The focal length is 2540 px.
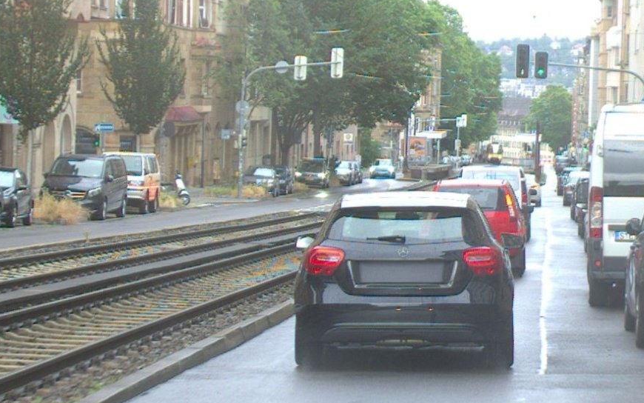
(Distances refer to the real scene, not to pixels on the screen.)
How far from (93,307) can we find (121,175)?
46405 millimetres

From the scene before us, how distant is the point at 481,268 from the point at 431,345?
71 centimetres

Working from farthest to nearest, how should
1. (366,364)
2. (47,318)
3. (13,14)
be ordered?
(13,14)
(47,318)
(366,364)

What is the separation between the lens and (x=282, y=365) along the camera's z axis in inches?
782

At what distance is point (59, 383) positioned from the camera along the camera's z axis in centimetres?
1831

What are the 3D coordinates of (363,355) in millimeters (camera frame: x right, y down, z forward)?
(343, 1249, 20762)

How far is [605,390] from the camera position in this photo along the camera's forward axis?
17850 mm

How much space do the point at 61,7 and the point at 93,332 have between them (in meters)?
45.3

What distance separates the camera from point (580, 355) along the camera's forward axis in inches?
834

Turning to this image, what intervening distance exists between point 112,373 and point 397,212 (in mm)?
2711

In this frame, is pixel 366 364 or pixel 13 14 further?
pixel 13 14

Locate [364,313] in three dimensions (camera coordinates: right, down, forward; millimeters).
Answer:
(325, 859, 19525)

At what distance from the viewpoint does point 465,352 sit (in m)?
19.5

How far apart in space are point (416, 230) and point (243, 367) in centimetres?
169

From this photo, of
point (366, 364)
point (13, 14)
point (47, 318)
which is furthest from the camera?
point (13, 14)

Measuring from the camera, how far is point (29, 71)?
227 feet

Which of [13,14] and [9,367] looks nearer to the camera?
[9,367]

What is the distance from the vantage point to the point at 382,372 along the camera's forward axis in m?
19.5

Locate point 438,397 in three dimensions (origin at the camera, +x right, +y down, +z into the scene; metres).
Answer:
(0.78, 1.30, 16.96)

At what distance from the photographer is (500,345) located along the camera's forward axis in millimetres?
20004

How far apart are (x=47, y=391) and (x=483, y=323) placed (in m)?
3.68

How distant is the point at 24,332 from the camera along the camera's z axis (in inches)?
926
